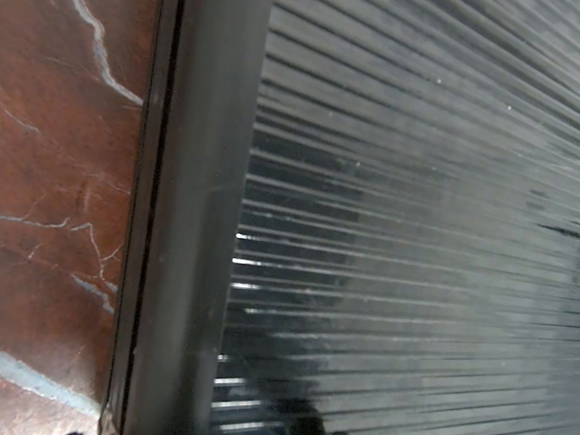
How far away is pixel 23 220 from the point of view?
10.6 centimetres

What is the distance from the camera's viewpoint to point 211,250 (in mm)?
79

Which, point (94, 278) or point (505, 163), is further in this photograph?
point (505, 163)

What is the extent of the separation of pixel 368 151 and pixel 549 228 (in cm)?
9.0

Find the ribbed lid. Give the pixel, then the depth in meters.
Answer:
(505, 198), 0.144 meters

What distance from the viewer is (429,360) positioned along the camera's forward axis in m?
0.126

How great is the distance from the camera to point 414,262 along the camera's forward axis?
123mm

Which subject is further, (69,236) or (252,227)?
(69,236)

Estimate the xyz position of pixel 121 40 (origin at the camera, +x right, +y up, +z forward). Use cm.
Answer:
(-5.7, 5.6, 12.2)

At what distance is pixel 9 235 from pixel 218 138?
7.9cm

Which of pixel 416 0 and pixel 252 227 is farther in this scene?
pixel 416 0

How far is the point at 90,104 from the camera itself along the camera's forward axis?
116 millimetres

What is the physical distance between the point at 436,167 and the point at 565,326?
0.093m

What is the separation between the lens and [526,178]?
0.150 m

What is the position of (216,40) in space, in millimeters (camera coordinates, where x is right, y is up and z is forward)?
(-16, 35, 80)

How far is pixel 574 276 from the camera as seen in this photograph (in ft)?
0.555

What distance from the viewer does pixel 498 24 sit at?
13.9 cm

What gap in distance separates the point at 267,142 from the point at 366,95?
0.112ft
